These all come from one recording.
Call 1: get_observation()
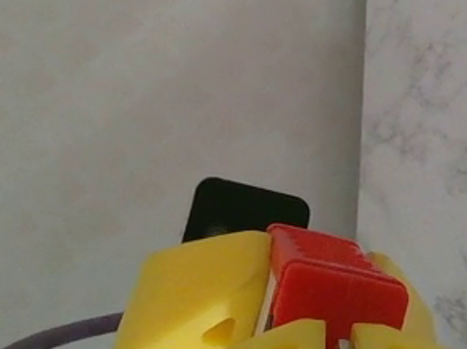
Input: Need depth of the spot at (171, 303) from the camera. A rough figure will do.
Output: 0.13m.
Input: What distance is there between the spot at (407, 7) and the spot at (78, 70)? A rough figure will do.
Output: 0.32m.
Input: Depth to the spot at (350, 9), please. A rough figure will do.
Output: 0.69m.
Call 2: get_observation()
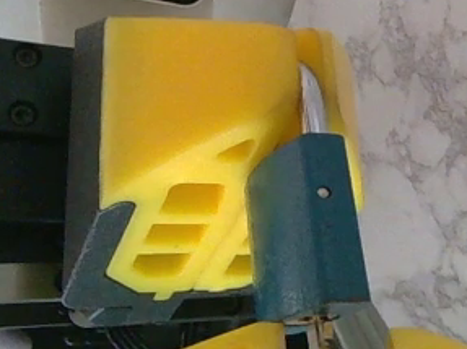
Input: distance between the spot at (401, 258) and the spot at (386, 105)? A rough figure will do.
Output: 0.10m.
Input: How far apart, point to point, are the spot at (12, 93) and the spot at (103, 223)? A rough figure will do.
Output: 0.06m.
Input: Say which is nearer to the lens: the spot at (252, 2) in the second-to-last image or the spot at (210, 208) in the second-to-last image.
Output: The spot at (210, 208) in the second-to-last image.
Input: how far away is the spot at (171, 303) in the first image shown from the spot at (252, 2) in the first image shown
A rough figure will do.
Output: 0.58m.
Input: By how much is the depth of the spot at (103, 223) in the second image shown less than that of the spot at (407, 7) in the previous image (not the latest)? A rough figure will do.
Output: 0.40m.
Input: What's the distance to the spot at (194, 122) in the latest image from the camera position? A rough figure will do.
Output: 0.10m.
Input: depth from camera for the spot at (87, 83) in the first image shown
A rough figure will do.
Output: 0.64m.
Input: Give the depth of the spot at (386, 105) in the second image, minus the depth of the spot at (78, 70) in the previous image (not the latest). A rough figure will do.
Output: -0.26m.
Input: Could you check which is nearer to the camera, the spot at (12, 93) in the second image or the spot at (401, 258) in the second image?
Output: The spot at (12, 93) in the second image.
